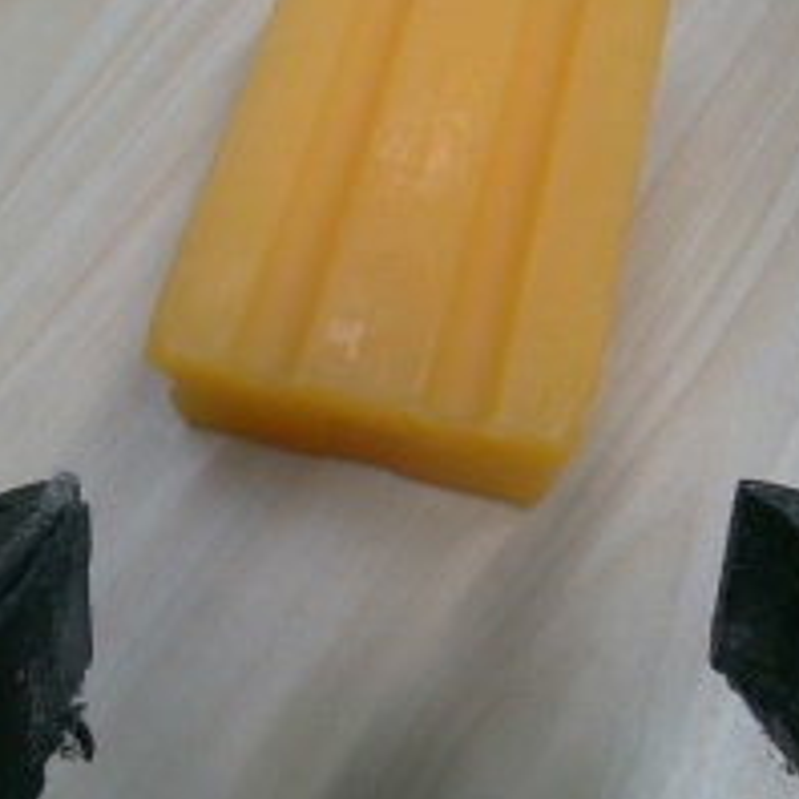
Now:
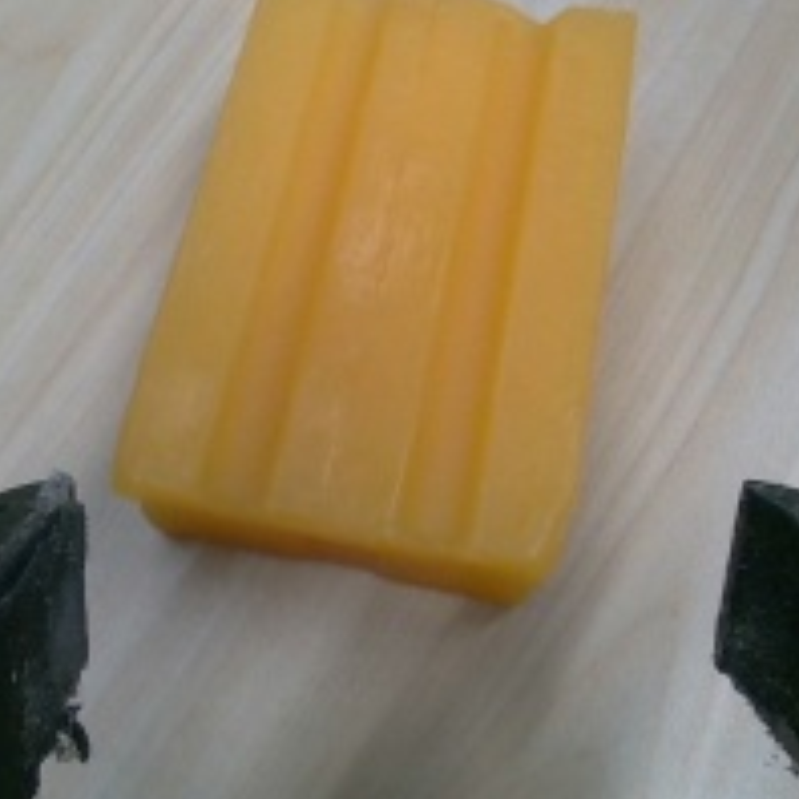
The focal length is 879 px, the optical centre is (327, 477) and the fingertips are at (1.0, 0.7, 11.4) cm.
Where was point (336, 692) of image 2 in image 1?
[350, 585]
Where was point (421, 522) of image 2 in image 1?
[446, 402]
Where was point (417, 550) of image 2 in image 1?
[441, 428]
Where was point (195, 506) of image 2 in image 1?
[226, 377]
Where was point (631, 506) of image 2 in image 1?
[650, 421]
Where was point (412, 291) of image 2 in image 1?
[448, 187]
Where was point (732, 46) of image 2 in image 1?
out of view
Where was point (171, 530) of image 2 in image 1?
[196, 419]
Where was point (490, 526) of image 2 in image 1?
[514, 406]
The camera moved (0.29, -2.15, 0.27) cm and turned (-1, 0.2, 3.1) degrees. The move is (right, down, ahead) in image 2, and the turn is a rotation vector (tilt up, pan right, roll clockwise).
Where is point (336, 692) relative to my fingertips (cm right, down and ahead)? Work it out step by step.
In image 1: (350, 585)
Lens distortion: small
With the camera's turn undone = (350, 585) rotated by (1, -0.2, -3.1) degrees = (352, 568)
Disparity in y = 568 - 692 = -124 px
Pixels from centre = 568 - 477 = 91 px
Depth = (focal length × move down - pixels from centre × move ahead) / disparity = (879 × (-2.15) - 91 × 0.27) / (-124) = (-1889.85 - 24.57) / (-124) = -1914.42 / (-124) = 15.4 cm
Right of the camera = (x - centre x) × depth / focal length = (336 - 327) × 15.4 / 879 = 0.2 cm
Down from the camera = (y - centre y) × depth / focal length = (692 - 477) × 15.4 / 879 = 3.8 cm
From the fingertips = (right, down, depth) - fingertips = (0.2, 3.8, 15.4) - (1.0, 0.7, 11.4) = (-0.8, 3.1, 4.0) cm
Between the fingers? no
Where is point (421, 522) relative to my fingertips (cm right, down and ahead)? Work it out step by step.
In image 1: (446, 402)
Lens distortion: small
With the camera's turn undone = (446, 402) rotated by (1, -0.2, -3.1) degrees = (438, 380)
Disparity in y = 380 - 522 = -142 px
Pixels from centre = 380 - 477 = -97 px
Depth = (focal length × move down - pixels from centre × move ahead) / disparity = (879 × (-2.15) - (-97) × 0.27) / (-142) = (-1889.85 - (-26.19)) / (-142) = -1863.66 / (-142) = 13.1 cm
Right of the camera = (x - centre x) × depth / focal length = (421 - 327) × 13.1 / 879 = 1.4 cm
Down from the camera = (y - centre y) × depth / focal length = (522 - 477) × 13.1 / 879 = 0.7 cm
From the fingertips = (right, down, depth) - fingertips = (1.4, 0.7, 13.1) - (1.0, 0.7, 11.4) = (0.4, 0.0, 1.7) cm
Between the fingers? no
